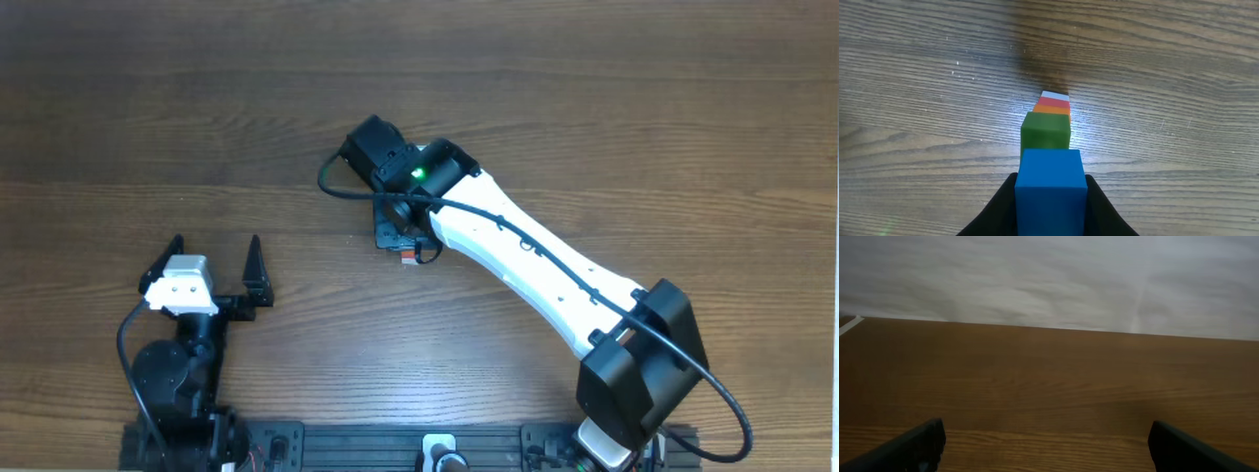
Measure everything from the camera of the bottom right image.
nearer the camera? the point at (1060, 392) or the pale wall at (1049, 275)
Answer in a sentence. Depth-wise, of the point at (1060, 392) and the pale wall at (1049, 275), the nearer is the point at (1060, 392).
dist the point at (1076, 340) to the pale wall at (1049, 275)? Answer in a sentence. The vector from the point at (1076, 340) to the pale wall at (1049, 275) has a length of 19.0 cm.
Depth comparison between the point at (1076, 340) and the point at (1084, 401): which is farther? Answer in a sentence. Seen from the camera, of the point at (1076, 340) and the point at (1084, 401) the further one is the point at (1076, 340).
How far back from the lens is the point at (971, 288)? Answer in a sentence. The point at (971, 288) lies at roughly 58.6 cm from the camera.
